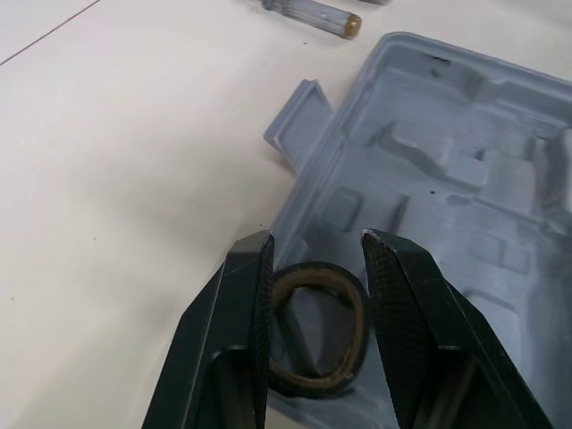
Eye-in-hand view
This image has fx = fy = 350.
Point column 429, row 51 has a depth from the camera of 0.192 m.
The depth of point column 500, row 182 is 0.156 m.
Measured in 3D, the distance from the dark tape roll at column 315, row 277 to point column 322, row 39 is 0.170 m.
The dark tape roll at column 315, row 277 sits 0.126 m from the camera.
